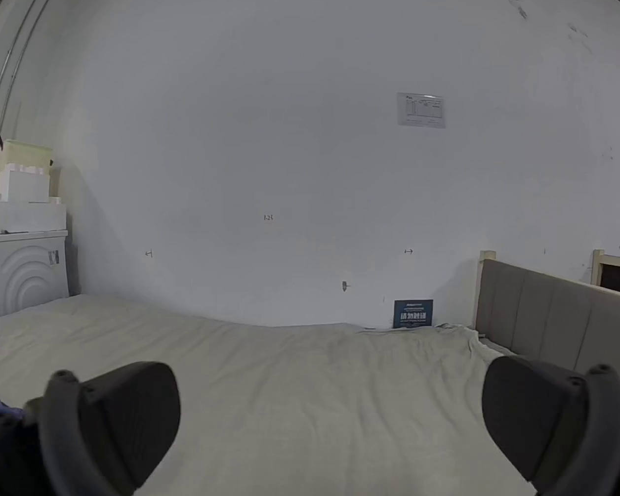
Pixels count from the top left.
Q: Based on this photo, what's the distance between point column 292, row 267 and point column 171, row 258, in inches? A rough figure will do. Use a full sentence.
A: The straight-line distance between point column 292, row 267 and point column 171, row 258 is 24 in.
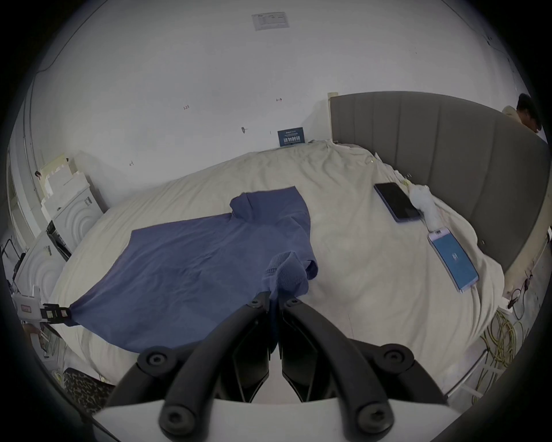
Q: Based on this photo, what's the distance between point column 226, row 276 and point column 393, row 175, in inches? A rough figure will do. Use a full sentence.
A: The straight-line distance between point column 226, row 276 and point column 393, row 175 is 22 in.
